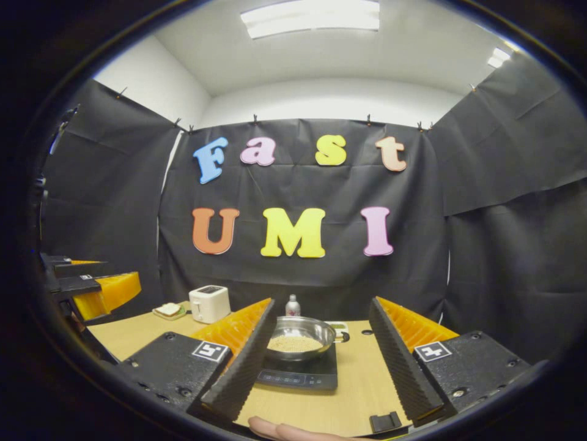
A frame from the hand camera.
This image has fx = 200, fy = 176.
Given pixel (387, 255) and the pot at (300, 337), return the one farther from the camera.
My answer is pixel (387, 255).
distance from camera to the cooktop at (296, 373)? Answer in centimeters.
It's 36.8 cm away.
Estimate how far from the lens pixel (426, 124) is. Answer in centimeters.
Pixel (426, 124) sits about 115.9 cm away.
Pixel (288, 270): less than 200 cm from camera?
Yes.
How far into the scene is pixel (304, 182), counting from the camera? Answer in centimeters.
Close to 119.1 cm.
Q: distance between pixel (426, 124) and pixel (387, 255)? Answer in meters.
Looks like 1.268 m.
